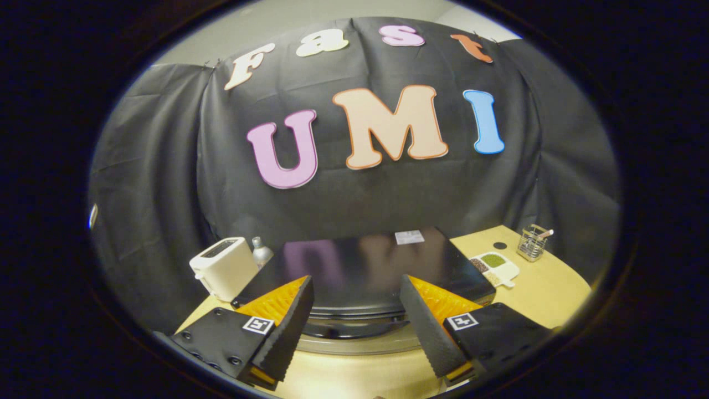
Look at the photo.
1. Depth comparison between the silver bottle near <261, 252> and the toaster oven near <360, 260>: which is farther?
The silver bottle.
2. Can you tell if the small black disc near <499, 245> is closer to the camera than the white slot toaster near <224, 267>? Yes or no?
No.
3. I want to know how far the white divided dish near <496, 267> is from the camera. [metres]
About 0.390m.
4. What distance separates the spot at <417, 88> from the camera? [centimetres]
About 50.1cm.
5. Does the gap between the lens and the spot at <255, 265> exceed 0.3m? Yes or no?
Yes.
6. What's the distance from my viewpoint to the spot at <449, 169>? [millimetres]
About 597mm.
